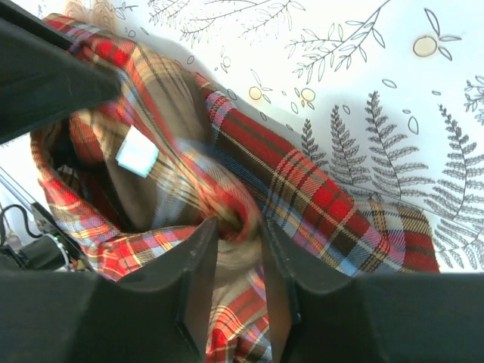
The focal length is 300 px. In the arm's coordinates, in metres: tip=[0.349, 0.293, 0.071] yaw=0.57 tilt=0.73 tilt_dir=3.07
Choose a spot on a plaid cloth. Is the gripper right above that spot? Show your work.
Plaid cloth: pixel (251, 174)
Going straight down, the gripper lands at: (239, 223)
Error right in the image ~ -0.008 m (as if seen from straight overhead; perspective puts the point's pixel right of the landing spot)
Error up in the image ~ 0.017 m
Image right, in the arm's axes = (cos(yaw), sin(yaw)) = (cos(0.57), sin(0.57)) = (0.842, 0.540)
Image up, in the arm's axes = (-sin(yaw), cos(yaw)) = (-0.540, 0.842)
Move = error right * image right + error up * image up = -0.008 * (0.842, 0.540) + 0.017 * (-0.540, 0.842) = (-0.016, 0.010) m
Target = tip + move = (0.349, 0.293) + (-0.016, 0.010) = (0.333, 0.303) m
Length of the move = sqrt((-0.016)**2 + 0.010**2) = 0.019 m
Lined up (within 0.02 m)? 0.019 < 0.02, so yes
